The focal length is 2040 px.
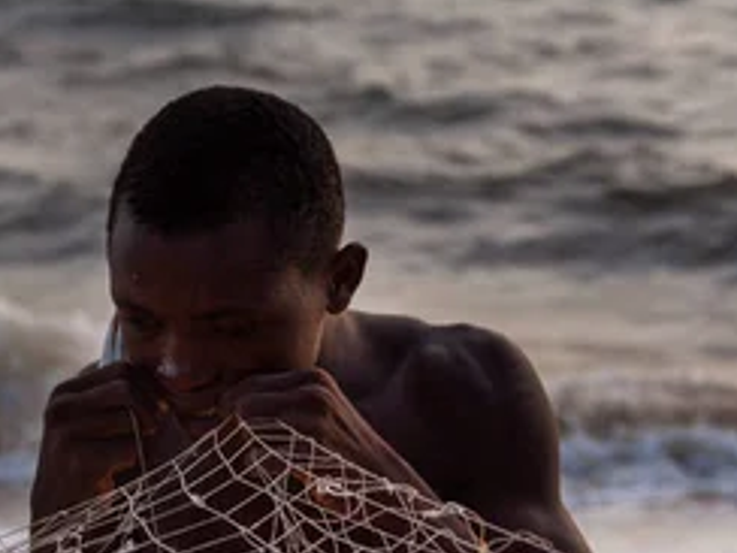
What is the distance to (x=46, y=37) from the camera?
1645 cm

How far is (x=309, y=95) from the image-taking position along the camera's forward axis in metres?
14.3

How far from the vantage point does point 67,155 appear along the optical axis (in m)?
12.4

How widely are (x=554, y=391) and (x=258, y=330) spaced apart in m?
5.63

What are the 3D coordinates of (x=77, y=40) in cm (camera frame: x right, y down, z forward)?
(-236, -191, 1641)

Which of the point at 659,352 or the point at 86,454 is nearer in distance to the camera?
the point at 86,454

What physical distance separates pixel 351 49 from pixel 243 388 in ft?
45.7

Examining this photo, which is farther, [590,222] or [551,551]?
[590,222]

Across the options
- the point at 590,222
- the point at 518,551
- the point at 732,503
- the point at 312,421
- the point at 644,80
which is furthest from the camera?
the point at 644,80

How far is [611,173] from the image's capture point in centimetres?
1197

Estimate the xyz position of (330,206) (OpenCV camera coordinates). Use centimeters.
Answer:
(-4, -8, 236)

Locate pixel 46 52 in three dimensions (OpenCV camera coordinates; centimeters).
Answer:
(-253, -176, 1592)

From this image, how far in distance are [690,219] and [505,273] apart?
4.65 feet

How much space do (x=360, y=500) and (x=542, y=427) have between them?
0.50 metres

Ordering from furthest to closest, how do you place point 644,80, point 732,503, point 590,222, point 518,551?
point 644,80
point 590,222
point 732,503
point 518,551

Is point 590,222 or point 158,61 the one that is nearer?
point 590,222

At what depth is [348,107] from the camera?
45.9ft

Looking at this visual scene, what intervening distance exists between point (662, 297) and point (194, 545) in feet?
23.8

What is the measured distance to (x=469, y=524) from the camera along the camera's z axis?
2501 mm

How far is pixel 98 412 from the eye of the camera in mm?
2236

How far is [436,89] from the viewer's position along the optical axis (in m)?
14.3

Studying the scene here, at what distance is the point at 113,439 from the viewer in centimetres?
226

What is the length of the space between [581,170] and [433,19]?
5.40 metres
